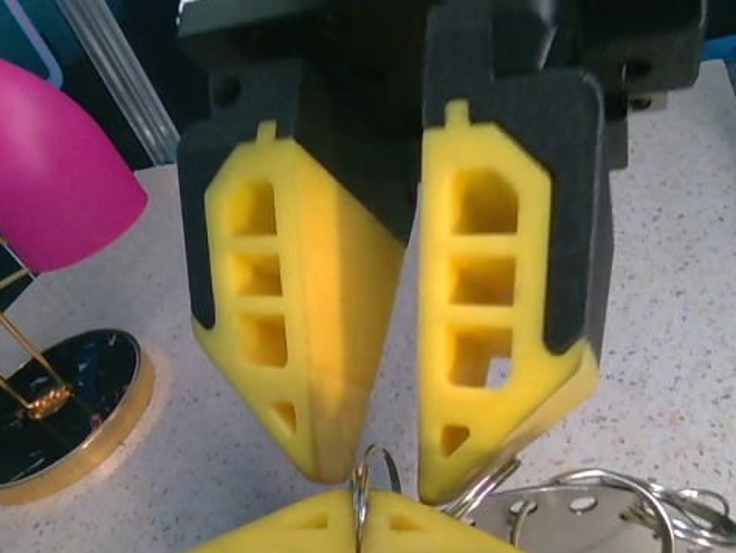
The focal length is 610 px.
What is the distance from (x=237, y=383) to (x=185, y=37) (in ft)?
0.212

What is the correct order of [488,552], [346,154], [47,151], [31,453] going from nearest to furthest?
1. [488,552]
2. [346,154]
3. [47,151]
4. [31,453]

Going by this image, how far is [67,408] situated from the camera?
433 mm

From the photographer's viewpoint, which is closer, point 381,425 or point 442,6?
point 442,6

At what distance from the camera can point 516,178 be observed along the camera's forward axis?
3.45 inches

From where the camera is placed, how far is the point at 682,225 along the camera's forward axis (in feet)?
1.317

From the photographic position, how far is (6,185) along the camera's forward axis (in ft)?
1.000

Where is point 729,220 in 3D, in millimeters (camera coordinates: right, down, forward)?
(231, -35, 392)

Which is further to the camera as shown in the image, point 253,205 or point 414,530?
point 253,205

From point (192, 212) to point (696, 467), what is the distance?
0.266 metres

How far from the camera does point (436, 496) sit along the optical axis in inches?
3.84

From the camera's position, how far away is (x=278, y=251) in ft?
0.347

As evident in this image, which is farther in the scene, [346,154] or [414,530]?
[346,154]

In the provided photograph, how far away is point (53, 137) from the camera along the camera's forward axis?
1.017ft

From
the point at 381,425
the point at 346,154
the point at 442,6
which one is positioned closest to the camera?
the point at 442,6

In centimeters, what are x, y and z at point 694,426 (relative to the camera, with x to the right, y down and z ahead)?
(15.8, 7.3, 29.1)

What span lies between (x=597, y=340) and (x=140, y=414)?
15.71 inches

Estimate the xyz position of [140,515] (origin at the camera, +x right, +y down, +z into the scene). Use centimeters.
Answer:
(-14.1, 14.7, 36.0)

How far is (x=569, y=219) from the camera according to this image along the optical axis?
3.36 inches

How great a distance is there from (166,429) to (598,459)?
28.0 centimetres

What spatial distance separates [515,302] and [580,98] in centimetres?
3.0

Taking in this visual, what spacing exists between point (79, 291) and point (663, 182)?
1.786ft

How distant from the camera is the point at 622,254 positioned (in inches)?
15.71
